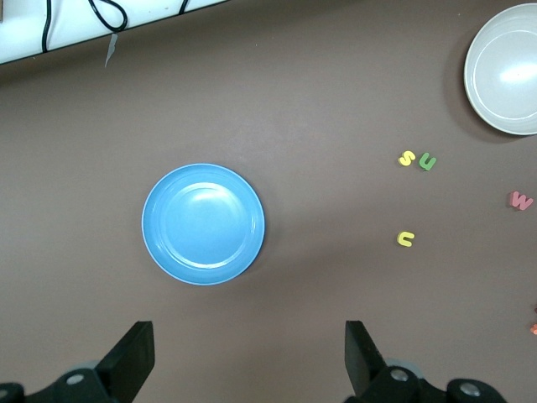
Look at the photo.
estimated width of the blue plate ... 7.8 inches
